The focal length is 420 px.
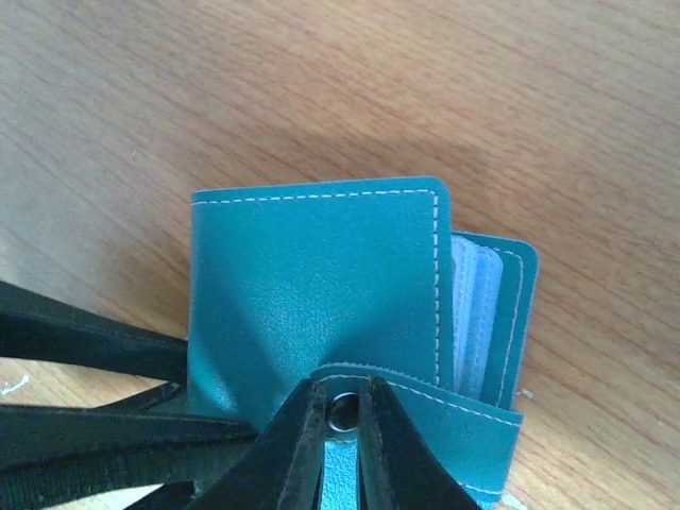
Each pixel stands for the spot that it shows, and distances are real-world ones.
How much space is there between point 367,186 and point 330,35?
4.6 cm

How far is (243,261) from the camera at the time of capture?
0.099 metres

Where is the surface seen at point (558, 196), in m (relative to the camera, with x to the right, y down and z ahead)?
(0.051, -0.013, 0.097)

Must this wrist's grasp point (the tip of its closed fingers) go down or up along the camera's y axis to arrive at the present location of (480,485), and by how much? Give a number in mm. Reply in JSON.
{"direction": "down", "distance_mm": 20}

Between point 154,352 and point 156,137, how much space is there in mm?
63

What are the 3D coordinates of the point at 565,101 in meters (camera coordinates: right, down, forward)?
(0.052, -0.035, 0.095)

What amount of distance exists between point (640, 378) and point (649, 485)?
2.6cm

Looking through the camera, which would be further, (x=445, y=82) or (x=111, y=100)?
(x=111, y=100)

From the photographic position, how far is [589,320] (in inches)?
3.85

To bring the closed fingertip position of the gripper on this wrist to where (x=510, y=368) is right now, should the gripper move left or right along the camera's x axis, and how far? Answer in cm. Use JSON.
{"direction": "right", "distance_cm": 3.9}

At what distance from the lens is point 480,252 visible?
0.319 ft

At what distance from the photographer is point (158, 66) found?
0.403ft

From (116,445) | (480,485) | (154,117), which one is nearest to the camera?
(116,445)

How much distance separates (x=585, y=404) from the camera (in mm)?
100

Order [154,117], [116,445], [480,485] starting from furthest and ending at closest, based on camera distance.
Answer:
[154,117]
[480,485]
[116,445]

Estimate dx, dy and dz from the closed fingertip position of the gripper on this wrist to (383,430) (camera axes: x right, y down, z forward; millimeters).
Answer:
(5, -4, -29)

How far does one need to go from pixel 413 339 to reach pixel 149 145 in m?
0.097

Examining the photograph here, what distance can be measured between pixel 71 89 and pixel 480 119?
0.414 feet

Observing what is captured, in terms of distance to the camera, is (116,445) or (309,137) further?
(309,137)

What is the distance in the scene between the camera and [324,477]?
0.320ft

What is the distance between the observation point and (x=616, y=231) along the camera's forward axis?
0.310ft

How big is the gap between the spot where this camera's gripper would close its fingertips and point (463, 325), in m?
0.032

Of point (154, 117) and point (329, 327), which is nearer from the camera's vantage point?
point (329, 327)

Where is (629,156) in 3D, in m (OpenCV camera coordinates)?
(0.065, -0.022, 0.093)

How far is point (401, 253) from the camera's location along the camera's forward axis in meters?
0.092

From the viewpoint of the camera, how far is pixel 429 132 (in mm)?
104
